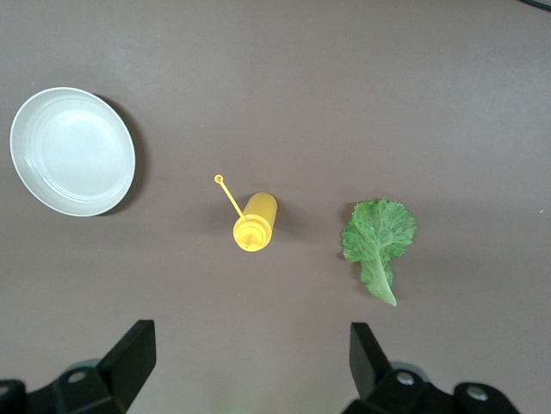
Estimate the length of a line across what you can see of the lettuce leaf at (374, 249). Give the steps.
Actual size: about 14.0 cm
Opposite edges: (365, 283), (388, 200)
Apparent size = sqrt((388 - 365)^2 + (283 - 200)^2) = 86 px
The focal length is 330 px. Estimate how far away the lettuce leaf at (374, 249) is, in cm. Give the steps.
Distance = focal length * actual size / apparent size = 330 * 14.0 / 86 = 53.7 cm
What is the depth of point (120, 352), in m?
0.119
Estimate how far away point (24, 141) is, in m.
0.523
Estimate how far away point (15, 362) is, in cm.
64.5
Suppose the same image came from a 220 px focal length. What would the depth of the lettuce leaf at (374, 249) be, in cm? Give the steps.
Distance = focal length * actual size / apparent size = 220 * 14.0 / 86 = 35.8 cm
